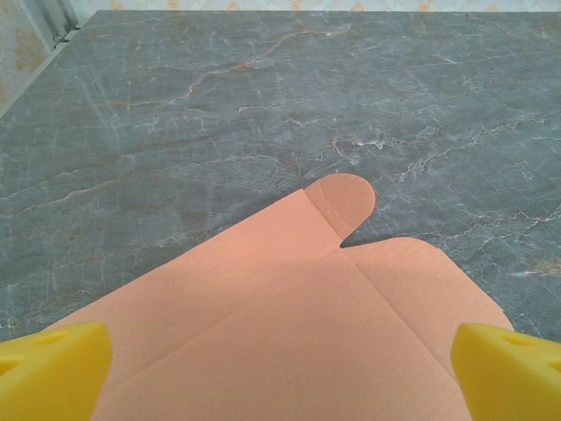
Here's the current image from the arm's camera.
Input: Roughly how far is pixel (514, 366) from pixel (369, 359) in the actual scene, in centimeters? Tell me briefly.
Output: The straight-line distance between pixel (514, 366) and pixel (369, 359) is 9.3 centimeters.
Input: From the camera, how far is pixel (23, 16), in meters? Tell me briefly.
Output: The camera sees pixel (23, 16) at a depth of 0.384 meters.
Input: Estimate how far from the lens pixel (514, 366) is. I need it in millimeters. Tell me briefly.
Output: From where the picture was taken, pixel (514, 366) is about 71 millimeters away.
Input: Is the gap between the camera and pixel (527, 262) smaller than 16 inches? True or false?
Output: true
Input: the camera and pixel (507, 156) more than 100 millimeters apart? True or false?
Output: true
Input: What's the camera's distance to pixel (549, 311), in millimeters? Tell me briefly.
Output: The range from the camera to pixel (549, 311) is 168 millimeters.
